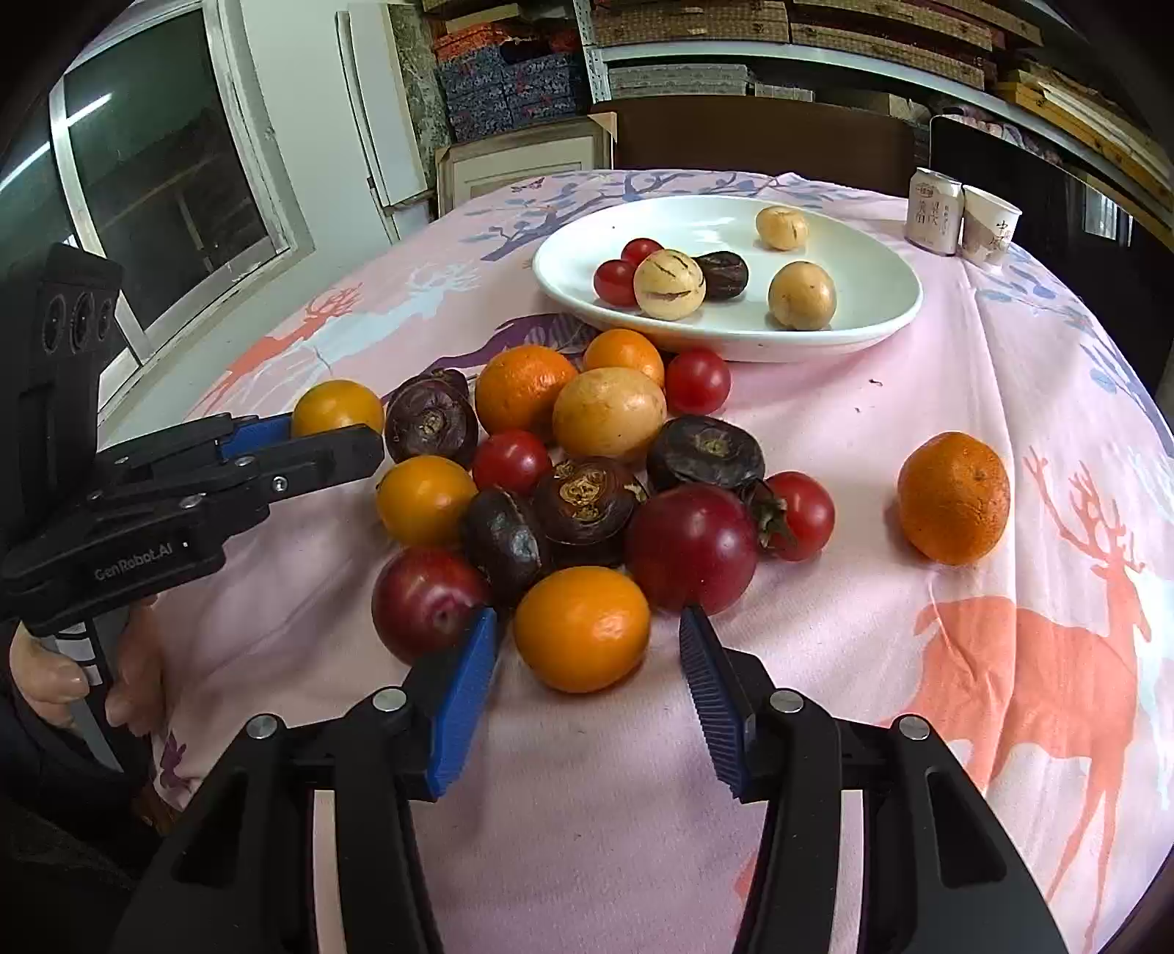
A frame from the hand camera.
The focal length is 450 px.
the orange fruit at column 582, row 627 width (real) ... 3.6 centimetres.
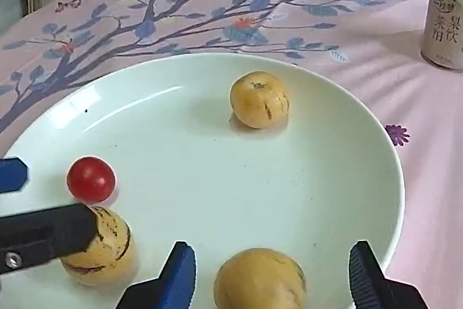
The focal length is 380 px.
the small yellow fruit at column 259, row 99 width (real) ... 4.1 centimetres.
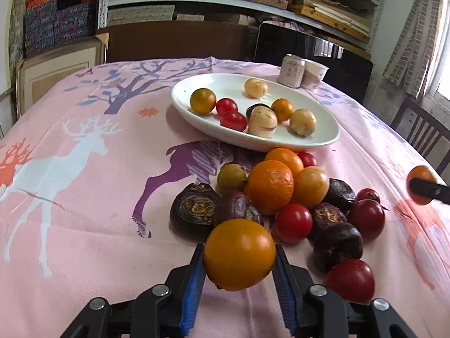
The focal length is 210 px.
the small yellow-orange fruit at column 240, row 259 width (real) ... 3.6 centimetres.
